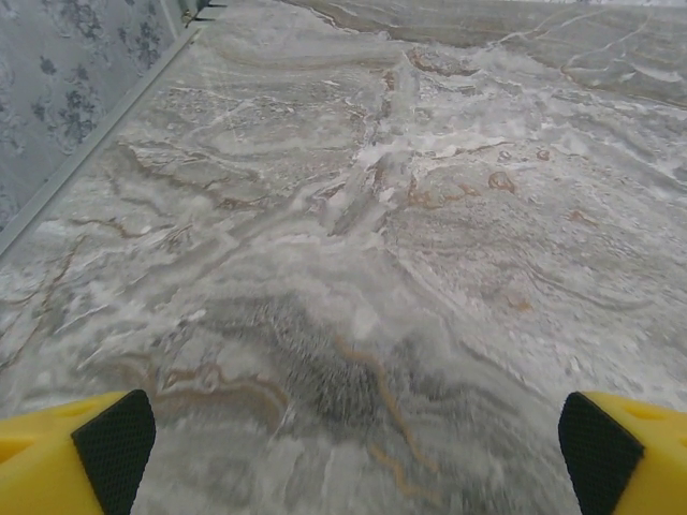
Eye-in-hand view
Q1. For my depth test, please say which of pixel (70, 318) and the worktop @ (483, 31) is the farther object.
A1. The worktop @ (483, 31)

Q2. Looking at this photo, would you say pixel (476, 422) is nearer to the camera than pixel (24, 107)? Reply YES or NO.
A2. YES

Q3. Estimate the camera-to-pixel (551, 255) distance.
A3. Approximately 19.3 centimeters

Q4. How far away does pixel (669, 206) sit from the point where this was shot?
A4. Approximately 20.6 centimeters

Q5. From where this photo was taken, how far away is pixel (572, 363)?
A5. Approximately 16.2 centimeters

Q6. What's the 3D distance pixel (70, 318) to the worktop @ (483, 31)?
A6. Approximately 33.1 centimeters

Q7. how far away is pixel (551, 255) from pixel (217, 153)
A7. Approximately 19.0 centimeters

